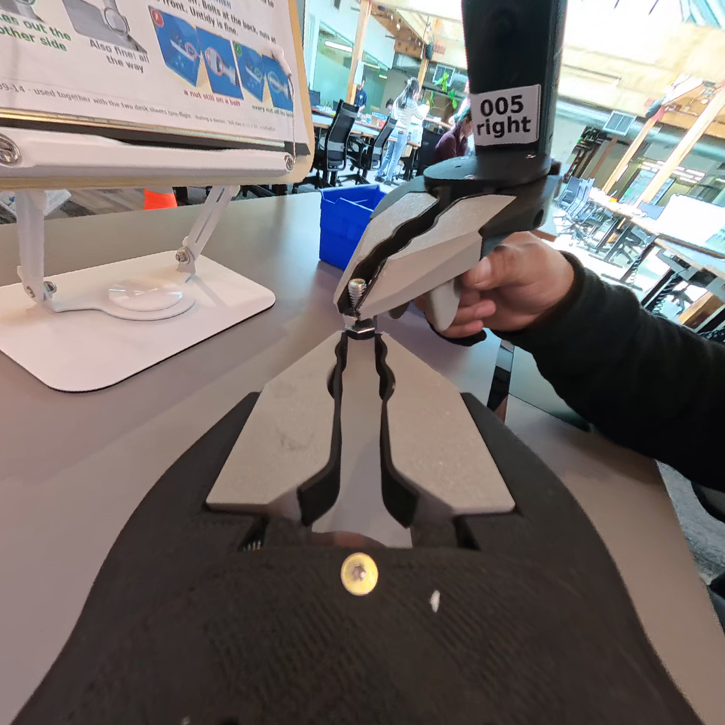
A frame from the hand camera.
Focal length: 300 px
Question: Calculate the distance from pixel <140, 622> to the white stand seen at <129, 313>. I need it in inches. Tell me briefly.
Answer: Straight line: 12.2 inches.

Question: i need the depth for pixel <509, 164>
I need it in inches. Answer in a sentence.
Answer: It's about 6.9 inches away.

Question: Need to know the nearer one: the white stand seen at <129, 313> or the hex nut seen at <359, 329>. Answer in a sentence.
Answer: That would be the hex nut.

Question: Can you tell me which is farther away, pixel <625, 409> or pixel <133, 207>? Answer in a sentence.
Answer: The more distant is pixel <133, 207>.

